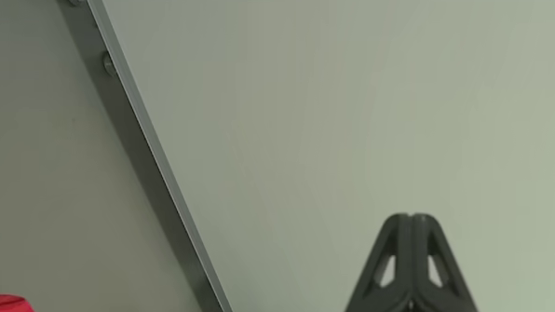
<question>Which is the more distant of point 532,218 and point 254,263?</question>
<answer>point 254,263</answer>
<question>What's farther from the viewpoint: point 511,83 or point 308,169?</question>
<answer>point 308,169</answer>
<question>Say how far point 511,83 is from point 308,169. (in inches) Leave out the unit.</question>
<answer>12.1</answer>
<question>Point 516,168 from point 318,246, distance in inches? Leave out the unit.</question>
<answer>13.3</answer>
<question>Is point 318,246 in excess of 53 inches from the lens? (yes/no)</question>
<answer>No.</answer>
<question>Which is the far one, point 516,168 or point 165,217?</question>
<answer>point 165,217</answer>
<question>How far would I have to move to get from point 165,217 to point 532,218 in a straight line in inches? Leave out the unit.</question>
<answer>24.4</answer>
